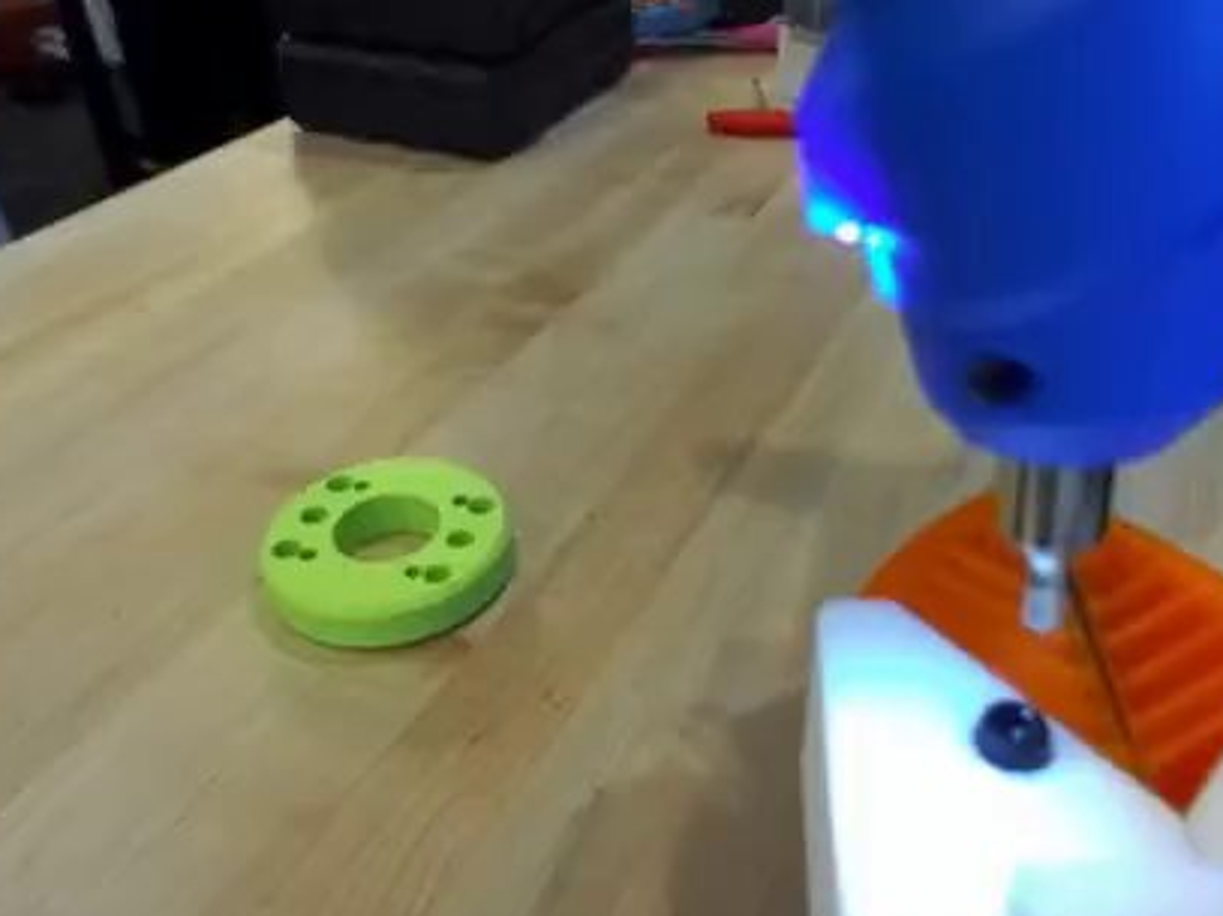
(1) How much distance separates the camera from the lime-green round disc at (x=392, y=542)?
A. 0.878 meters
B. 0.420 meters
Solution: B. 0.420 meters
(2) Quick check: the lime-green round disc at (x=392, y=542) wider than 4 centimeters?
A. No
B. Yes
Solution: B. Yes
